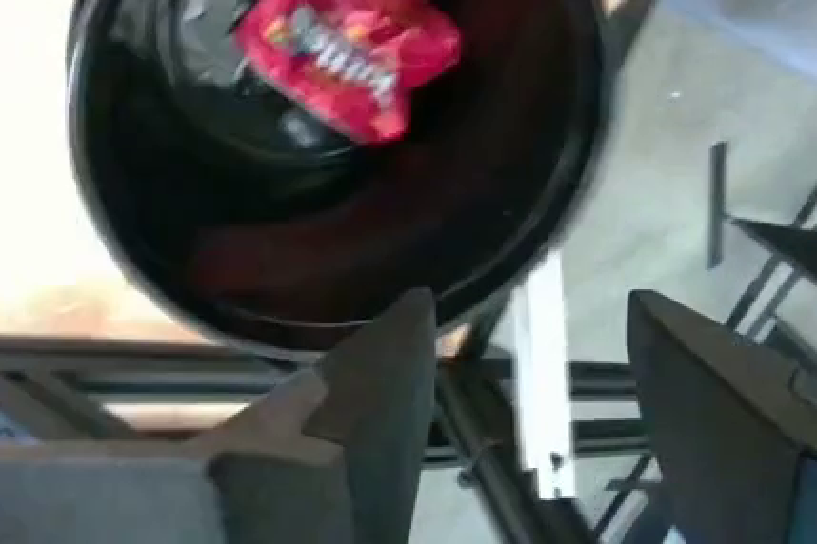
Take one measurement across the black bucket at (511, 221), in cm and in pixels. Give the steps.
Real size ≈ 14.2 cm
Edges: (67, 108), (608, 108)
Size in the image = 608 − 67 = 541 px
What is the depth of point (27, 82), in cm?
22.0
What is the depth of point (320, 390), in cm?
6.9
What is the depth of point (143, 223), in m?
0.15
